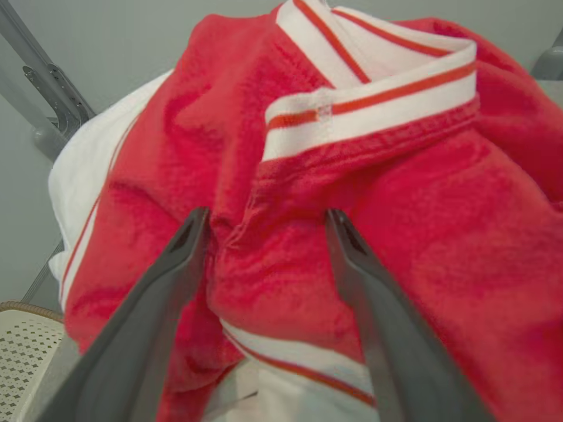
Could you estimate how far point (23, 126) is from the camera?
422 millimetres

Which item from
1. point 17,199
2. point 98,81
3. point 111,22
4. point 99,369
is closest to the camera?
point 99,369

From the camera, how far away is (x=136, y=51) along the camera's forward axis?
1.807 ft

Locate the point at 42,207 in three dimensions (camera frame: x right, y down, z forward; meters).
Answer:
(-0.432, -0.006, 0.476)

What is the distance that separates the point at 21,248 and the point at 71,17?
1.515ft

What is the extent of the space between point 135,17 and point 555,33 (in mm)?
674

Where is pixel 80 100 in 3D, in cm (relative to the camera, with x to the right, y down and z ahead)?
(-51.5, -28.4, 67.4)

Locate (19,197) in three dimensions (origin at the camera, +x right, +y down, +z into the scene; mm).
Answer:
(-435, -22, 430)

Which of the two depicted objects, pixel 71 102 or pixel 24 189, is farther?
pixel 71 102

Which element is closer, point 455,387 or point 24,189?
point 455,387

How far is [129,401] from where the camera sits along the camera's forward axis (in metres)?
0.053

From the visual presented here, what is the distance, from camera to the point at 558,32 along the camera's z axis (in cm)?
39.9

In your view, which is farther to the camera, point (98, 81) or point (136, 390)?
point (98, 81)

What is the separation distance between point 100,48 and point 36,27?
150 mm

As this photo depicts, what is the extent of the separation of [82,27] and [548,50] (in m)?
0.815

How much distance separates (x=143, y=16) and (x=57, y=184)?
0.507m

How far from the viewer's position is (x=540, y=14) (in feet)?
1.265

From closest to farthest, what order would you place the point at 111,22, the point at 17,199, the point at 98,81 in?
the point at 17,199, the point at 111,22, the point at 98,81

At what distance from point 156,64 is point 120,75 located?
112 mm

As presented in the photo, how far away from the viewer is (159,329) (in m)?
0.065

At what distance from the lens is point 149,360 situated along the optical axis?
0.198 feet

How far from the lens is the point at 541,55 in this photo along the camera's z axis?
0.430 meters

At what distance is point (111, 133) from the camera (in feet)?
0.442
